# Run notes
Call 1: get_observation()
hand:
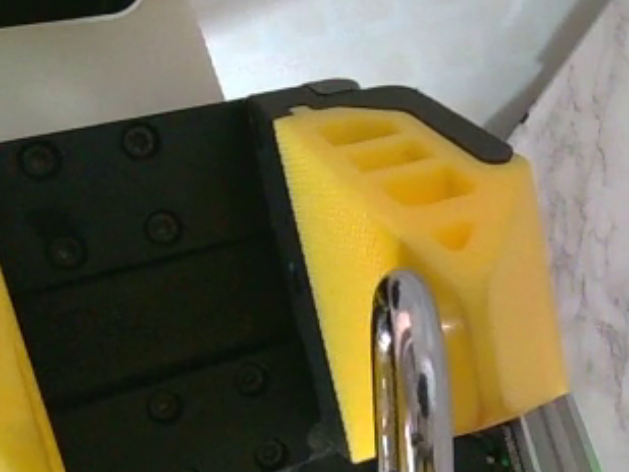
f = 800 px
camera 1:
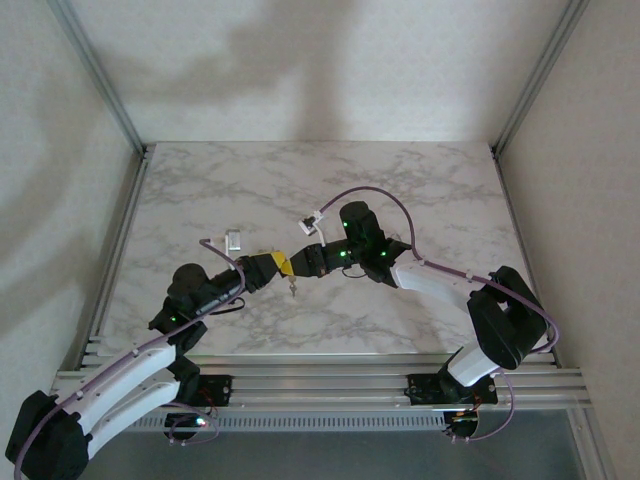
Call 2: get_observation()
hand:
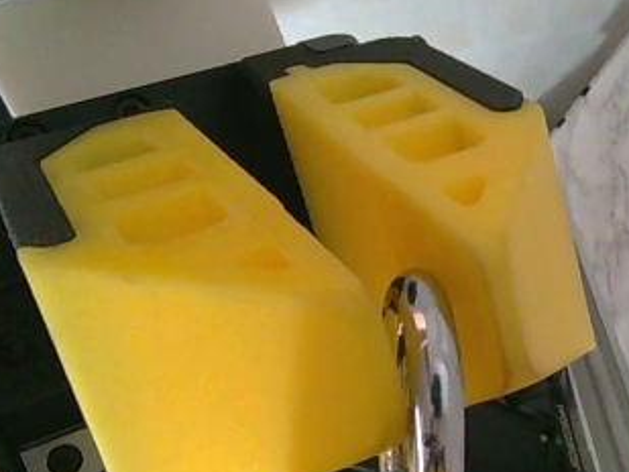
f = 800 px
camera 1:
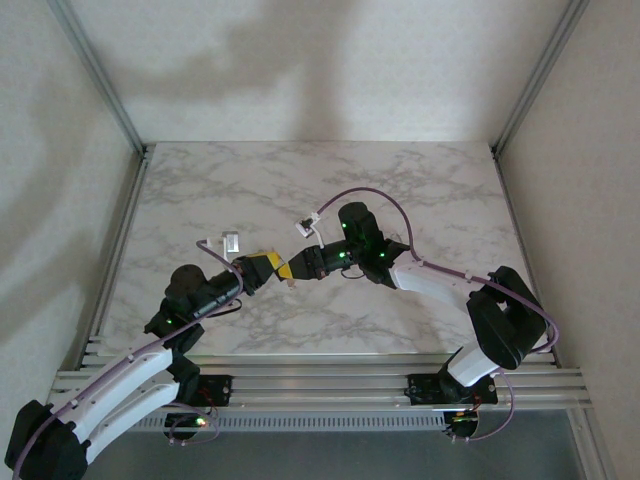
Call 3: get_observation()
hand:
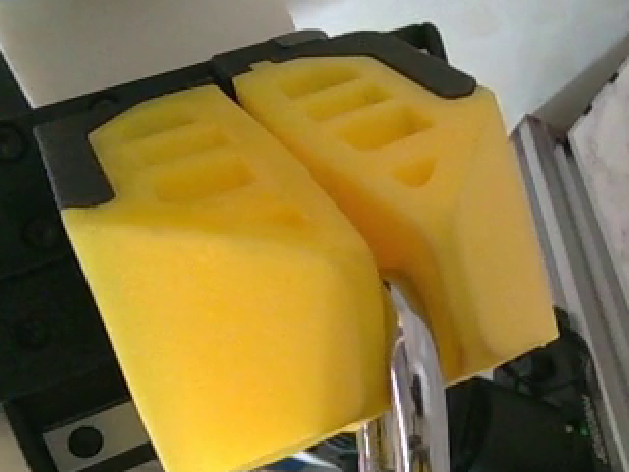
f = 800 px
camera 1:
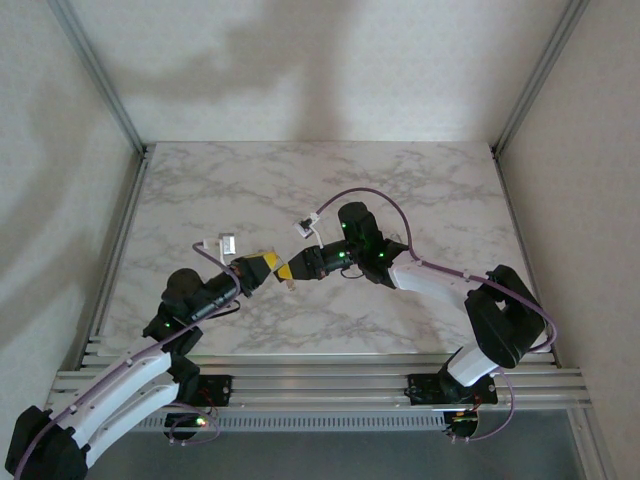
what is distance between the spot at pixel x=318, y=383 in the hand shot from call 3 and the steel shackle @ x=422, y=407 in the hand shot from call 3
0.4 inches.
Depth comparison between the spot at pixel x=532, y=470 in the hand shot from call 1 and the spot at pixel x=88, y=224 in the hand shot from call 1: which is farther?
The spot at pixel x=532, y=470 in the hand shot from call 1.
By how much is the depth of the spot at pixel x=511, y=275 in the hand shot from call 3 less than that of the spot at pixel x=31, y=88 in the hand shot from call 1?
2.8 inches.
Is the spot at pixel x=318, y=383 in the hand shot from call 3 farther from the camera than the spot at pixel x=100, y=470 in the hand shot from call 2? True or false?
False.
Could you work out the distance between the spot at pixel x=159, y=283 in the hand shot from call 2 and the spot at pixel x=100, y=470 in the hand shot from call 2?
3.3 inches.
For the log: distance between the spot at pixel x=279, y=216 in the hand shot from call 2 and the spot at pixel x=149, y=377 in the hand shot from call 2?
0.8 inches.
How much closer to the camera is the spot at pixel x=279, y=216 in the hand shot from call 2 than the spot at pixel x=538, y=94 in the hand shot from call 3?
21.5 inches.
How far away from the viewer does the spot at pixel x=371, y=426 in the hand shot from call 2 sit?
2.8 inches.
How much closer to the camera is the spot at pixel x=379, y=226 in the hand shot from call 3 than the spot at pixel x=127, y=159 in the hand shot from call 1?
2.5 inches.
